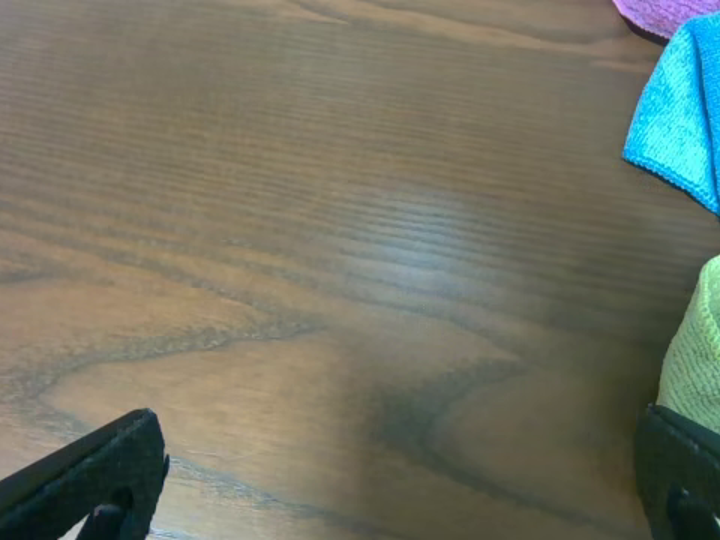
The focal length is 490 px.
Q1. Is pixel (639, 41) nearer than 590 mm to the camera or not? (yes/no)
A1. Yes

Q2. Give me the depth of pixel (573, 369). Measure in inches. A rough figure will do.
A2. Looks like 7 in.

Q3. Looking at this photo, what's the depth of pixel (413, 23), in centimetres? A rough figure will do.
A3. Roughly 28 cm.

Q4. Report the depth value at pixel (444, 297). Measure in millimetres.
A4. Maybe 198 mm.

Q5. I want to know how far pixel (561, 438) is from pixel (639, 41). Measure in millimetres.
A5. My estimate is 236 mm.

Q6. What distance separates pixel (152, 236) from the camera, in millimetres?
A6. Somewhere near 213 mm.

